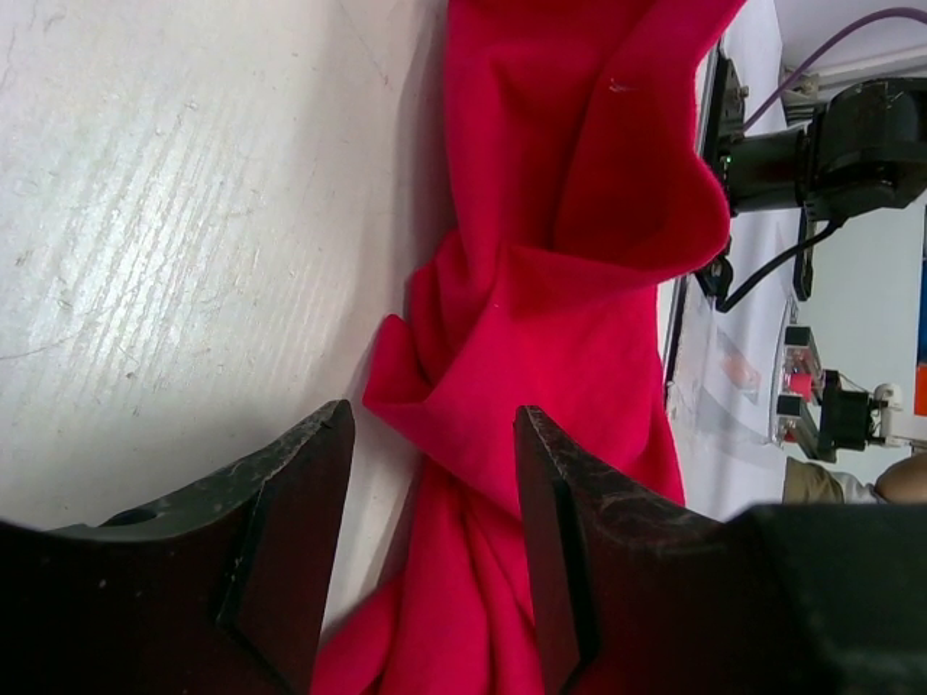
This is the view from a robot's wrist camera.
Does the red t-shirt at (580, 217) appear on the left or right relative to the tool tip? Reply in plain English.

From the hand's current position, the red t-shirt at (580, 217) is to the right.

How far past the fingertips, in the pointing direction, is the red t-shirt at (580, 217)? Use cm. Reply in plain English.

The remaining forward travel before the fingers are even with the red t-shirt at (580, 217) is 8.3 cm.

